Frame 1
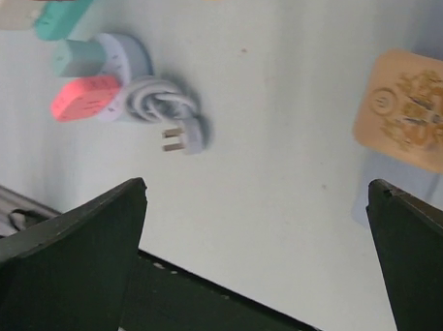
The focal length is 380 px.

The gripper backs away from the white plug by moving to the right.
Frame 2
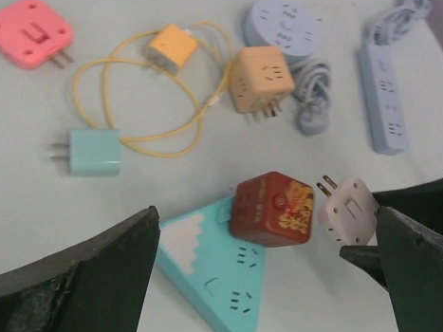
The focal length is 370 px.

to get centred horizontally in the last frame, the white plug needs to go left.
